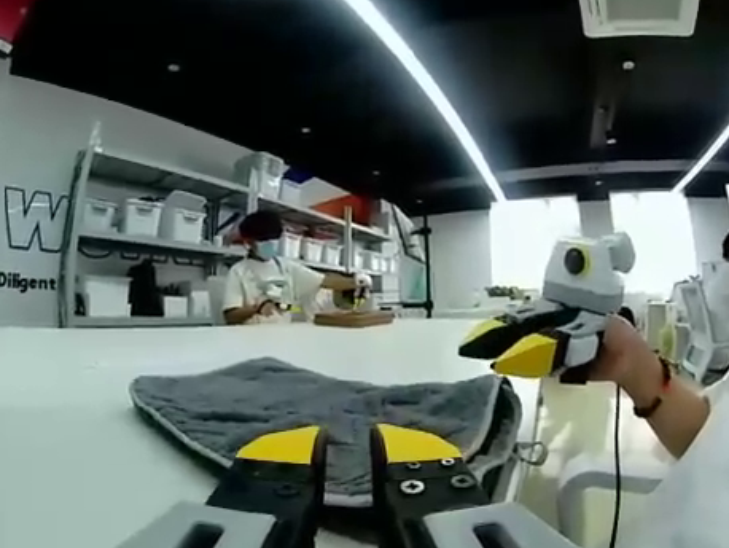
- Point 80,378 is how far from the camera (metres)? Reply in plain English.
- The camera is separated from point 80,378 by 0.359 metres.
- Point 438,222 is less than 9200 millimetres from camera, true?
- Yes
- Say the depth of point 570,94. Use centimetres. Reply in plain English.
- The distance between the lens and point 570,94 is 282.9 centimetres.
